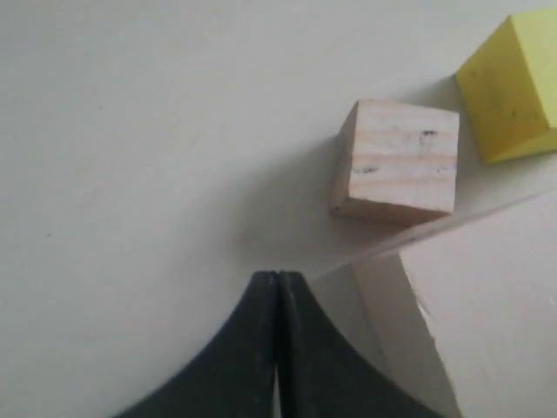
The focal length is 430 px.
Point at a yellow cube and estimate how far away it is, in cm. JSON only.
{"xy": [507, 82], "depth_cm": 21.4}
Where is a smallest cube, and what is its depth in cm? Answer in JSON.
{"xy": [395, 178], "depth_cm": 19.5}
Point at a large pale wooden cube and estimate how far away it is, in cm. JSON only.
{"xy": [461, 296], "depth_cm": 15.7}
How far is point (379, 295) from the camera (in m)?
0.200
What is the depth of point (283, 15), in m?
0.269
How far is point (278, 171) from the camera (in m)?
0.246
